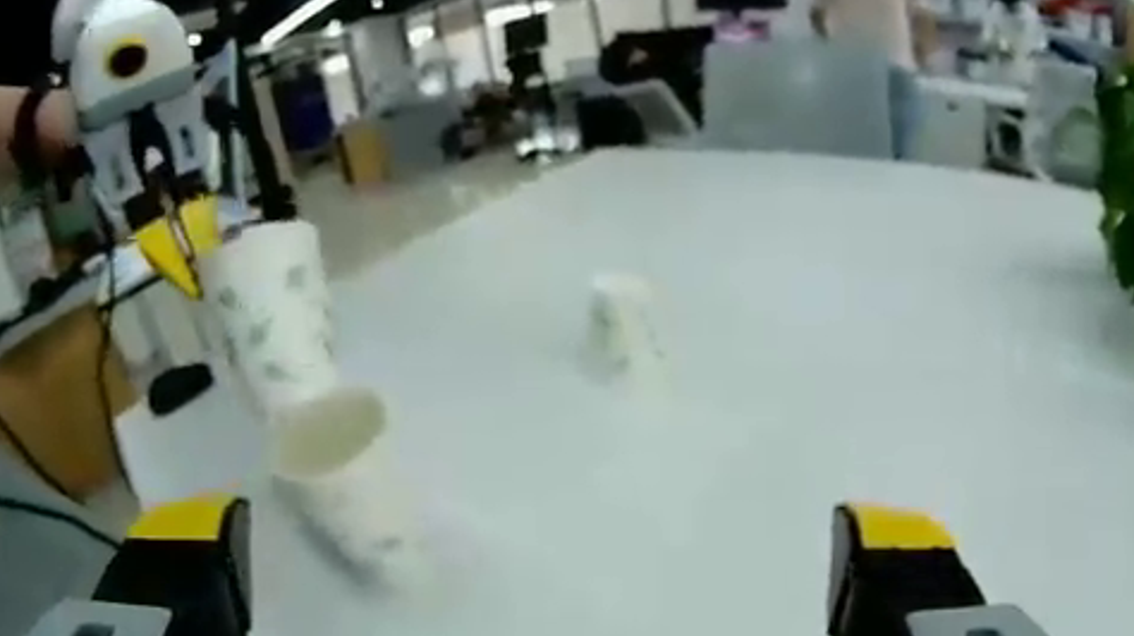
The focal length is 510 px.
(1) What would a ruler say the white paper cup at pixel [623, 350] is, lengthwise?
Solution: 0.084 m
(2) how wide is the white paper cup at pixel [623, 350], more than 0.1 m? Reply YES or NO.
Solution: NO
(3) Camera distance of the white paper cup at pixel [623, 350]?
Solution: 0.383 m
